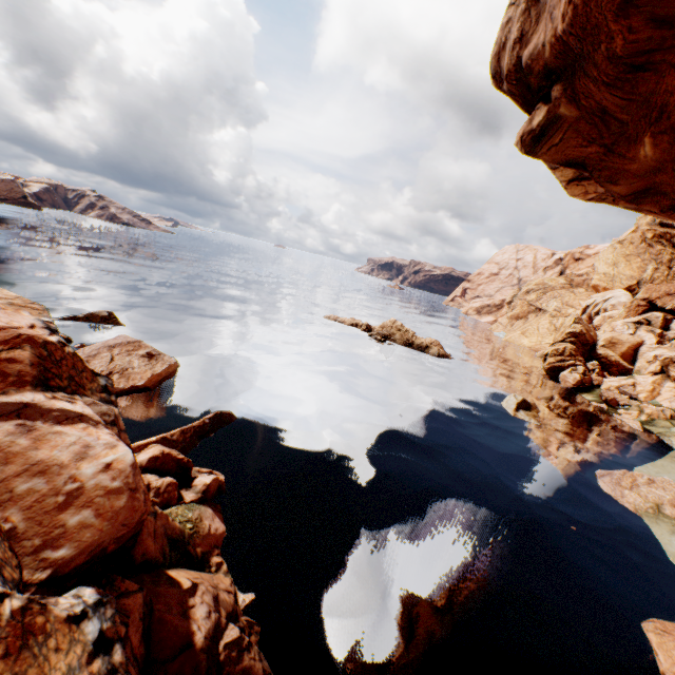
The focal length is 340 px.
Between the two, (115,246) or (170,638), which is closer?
(170,638)

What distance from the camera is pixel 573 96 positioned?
1677cm

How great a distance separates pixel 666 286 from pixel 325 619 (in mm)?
56524

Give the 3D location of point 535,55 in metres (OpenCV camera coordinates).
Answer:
(10.43, -14.88, 17.80)

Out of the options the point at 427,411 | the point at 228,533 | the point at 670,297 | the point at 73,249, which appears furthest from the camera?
the point at 73,249

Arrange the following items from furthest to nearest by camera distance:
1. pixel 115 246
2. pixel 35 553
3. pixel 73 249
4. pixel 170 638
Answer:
pixel 115 246
pixel 73 249
pixel 170 638
pixel 35 553

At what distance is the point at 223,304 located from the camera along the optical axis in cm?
4003

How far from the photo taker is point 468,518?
13.5 m

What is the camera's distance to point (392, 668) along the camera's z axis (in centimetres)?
788

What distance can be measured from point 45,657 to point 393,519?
36.8ft

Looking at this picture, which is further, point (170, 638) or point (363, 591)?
point (363, 591)

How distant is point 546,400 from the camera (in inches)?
1291

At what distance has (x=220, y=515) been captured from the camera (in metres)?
10.8

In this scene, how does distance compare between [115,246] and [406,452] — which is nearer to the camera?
[406,452]

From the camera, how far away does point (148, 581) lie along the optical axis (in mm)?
6254

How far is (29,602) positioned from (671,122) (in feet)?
81.3

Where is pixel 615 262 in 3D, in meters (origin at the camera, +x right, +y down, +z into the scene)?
(52.65, -14.29, 63.94)

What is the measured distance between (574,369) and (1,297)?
47.6m

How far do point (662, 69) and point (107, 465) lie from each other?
22593mm

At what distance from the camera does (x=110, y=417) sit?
609 centimetres

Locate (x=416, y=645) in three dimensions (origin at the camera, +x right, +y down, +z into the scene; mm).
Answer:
(1970, 7734, 8461)

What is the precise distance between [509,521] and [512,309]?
248ft

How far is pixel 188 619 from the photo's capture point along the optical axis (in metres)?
6.07
